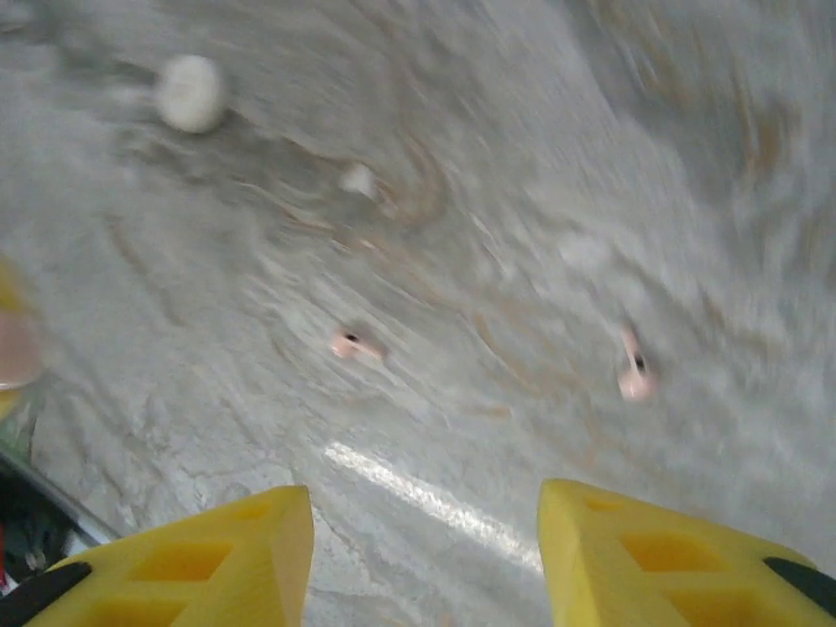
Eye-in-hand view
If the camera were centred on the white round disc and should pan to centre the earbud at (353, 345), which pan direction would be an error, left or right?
Left

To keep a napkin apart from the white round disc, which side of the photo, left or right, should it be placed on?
Right

